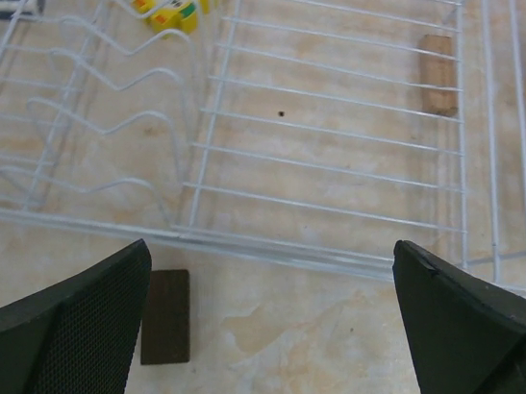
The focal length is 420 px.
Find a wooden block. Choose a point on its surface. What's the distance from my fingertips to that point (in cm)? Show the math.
Where the fingertips would meet: pixel (272, 252), depth: about 14.9 cm
Wooden block: pixel (164, 325), depth: about 26.6 cm
Ahead = object depth - fingertip depth = 26.6 - 14.9 = 11.7 cm
Right of the fingertips: about -6.9 cm
Down from the fingertips: about 6.2 cm
Total distance = sqrt(ahead^2 + right^2 + down^2) = sqrt(11.7^2 + (-6.9)^2 + 6.2^2) = 14.9 cm
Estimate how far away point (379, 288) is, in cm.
30.0
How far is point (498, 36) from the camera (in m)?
0.391
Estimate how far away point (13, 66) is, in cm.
33.5
